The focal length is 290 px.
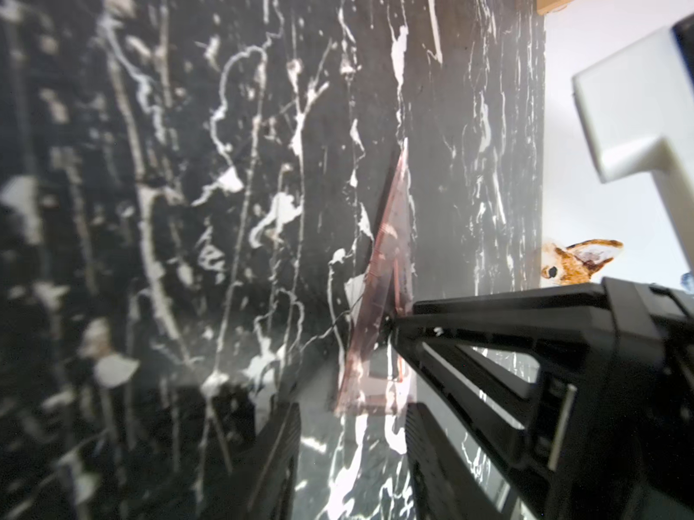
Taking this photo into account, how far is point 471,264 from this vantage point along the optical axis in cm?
21.8

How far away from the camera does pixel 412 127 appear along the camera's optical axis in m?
0.149

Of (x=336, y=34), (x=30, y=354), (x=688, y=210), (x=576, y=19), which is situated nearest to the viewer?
(x=30, y=354)

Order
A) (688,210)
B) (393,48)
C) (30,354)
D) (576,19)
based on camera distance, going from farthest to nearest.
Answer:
(576,19), (393,48), (688,210), (30,354)

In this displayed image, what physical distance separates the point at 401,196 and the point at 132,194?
110 millimetres

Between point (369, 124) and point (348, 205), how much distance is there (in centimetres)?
3.6

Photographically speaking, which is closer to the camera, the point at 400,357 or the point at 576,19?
the point at 400,357

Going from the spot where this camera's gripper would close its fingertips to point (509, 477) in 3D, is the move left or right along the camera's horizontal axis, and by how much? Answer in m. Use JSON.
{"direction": "right", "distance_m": 0.061}

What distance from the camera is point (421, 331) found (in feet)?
0.419

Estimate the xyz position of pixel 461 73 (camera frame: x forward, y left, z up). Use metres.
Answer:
(0.190, -0.076, 0.117)

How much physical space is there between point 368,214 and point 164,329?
83mm

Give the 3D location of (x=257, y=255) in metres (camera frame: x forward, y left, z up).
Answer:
(0.088, 0.027, 0.001)

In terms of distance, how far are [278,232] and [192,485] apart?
0.068 m

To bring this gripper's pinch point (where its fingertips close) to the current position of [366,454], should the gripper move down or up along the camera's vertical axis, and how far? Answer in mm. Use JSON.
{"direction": "down", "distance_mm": 33}

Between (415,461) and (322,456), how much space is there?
43 millimetres

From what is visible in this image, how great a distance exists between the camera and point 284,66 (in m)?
0.091

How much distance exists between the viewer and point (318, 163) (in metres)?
0.104

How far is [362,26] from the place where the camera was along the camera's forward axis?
117 millimetres

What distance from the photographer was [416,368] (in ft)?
0.442

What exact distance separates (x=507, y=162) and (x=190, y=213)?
29.3cm

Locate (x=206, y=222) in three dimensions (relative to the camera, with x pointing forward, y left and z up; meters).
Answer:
(0.077, 0.037, 0.009)

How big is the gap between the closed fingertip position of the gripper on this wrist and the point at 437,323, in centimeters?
4.9

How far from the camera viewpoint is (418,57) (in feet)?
0.493

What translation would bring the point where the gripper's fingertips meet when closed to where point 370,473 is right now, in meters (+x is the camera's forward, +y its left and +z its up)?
(0.040, -0.009, -0.044)

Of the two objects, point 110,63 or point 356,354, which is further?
point 356,354

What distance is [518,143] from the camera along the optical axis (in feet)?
1.003
